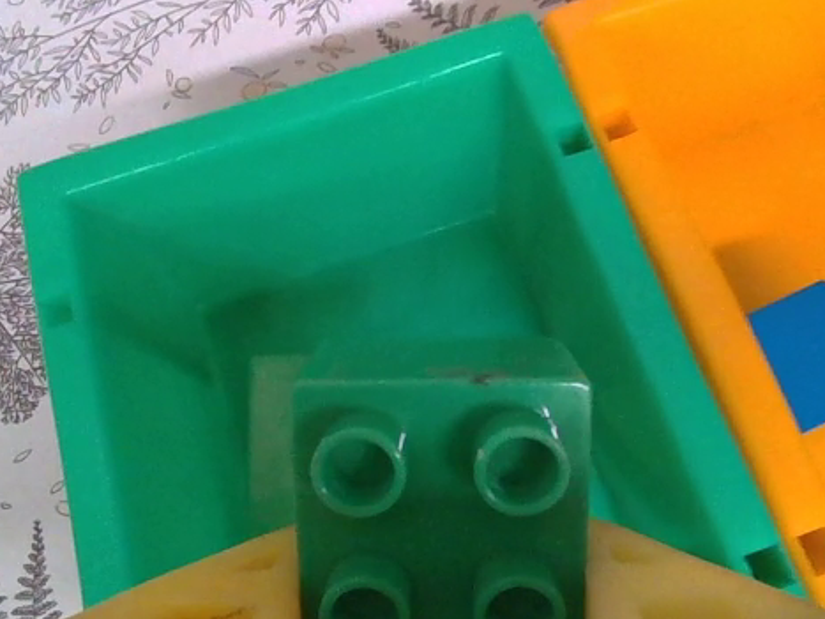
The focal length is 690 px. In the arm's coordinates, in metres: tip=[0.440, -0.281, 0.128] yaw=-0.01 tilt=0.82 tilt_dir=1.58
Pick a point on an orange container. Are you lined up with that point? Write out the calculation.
Orange container: at (693, 184)
Where the gripper would land if lowered straight down: (446, 560)
Error right in the image ≈ 0.080 m
Error up in the image ≈ 0.114 m
Image right, in the arm's axes = (cos(yaw), sin(yaw)) = (cos(-0.01), sin(-0.01)) = (1.000, -0.010)
Image up, in the arm's axes = (-sin(yaw), cos(yaw)) = (0.010, 1.000)
Move = error right × image right + error up × image up = 0.080 × (1.000, -0.010) + 0.114 × (0.010, 1.000) = (0.081, 0.113) m
Goal = tip + move = (0.440, -0.281) + (0.081, 0.113) = (0.521, -0.168) m
Length of the move = √(0.081² + 0.113²) = 0.139 m
Lined up (within 0.02 m)? 0.139 ≥ 0.02, so no
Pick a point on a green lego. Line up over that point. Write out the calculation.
Green lego: at (446, 485)
Where the gripper would land if lowered straight down: (446, 560)
Error right in the image ≈ 0.001 m
Error up in the image ≈ 0.008 m
Image right, in the arm's axes = (cos(yaw), sin(yaw)) = (cos(-0.01), sin(-0.01)) = (1.000, -0.010)
Image up, in the arm's axes = (-sin(yaw), cos(yaw)) = (0.010, 1.000)
Move = error right × image right + error up × image up = 0.001 × (1.000, -0.010) + 0.008 × (0.010, 1.000) = (0.001, 0.008) m
Goal = tip + move = (0.440, -0.281) + (0.001, 0.008) = (0.441, -0.273) m
Length of the move = √(0.001² + 0.008²) = 0.008 m
Lined up before moving (within 0.02 m)? 0.008 < 0.02, so yes
